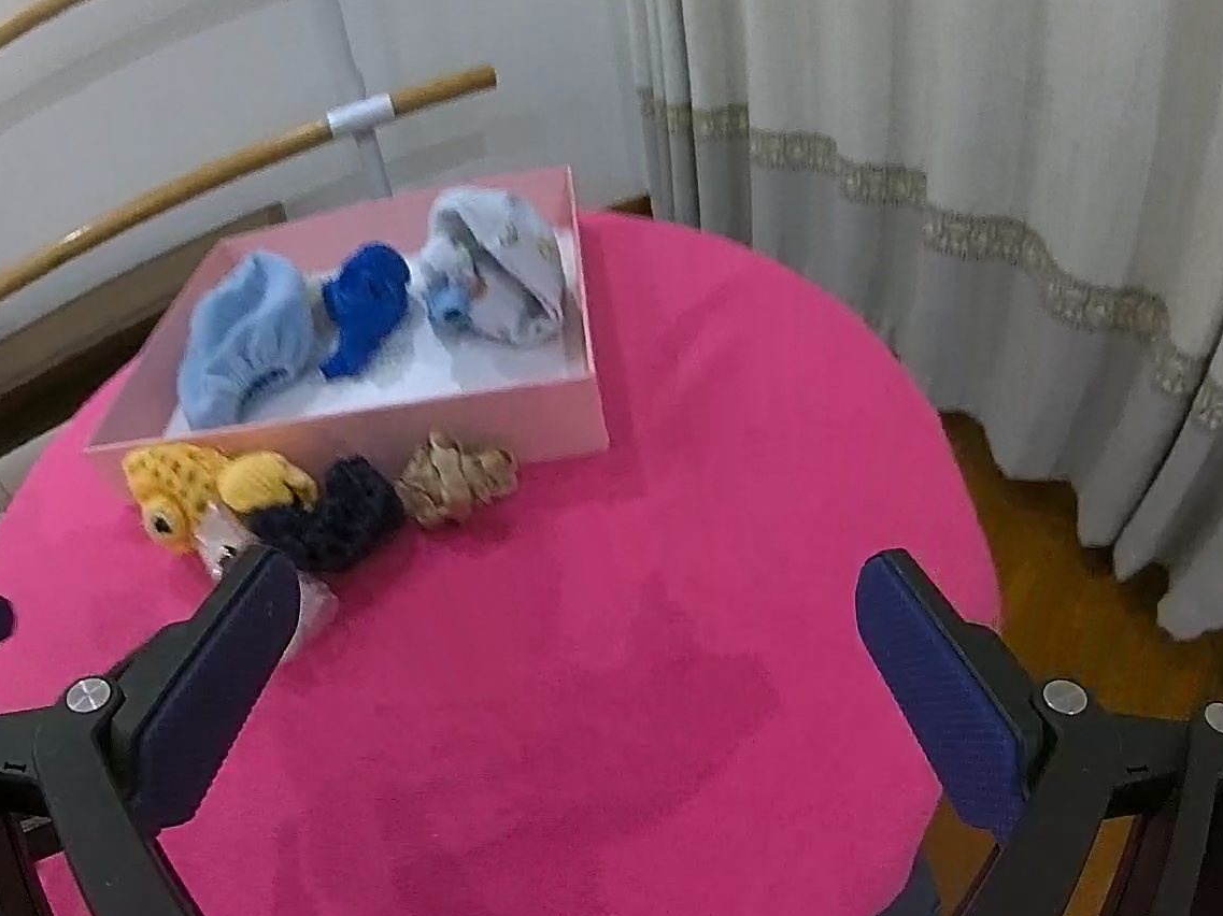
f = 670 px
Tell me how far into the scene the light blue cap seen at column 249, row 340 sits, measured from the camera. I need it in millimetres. ~349 millimetres
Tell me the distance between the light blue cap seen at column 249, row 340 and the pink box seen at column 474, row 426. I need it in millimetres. ~162 millimetres
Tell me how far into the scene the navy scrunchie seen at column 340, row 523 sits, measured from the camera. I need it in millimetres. ~261 millimetres
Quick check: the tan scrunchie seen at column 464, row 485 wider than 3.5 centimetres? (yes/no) Yes
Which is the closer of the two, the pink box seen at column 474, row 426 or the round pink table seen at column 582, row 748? The round pink table
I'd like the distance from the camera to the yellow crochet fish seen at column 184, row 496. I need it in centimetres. ~26.5 centimetres
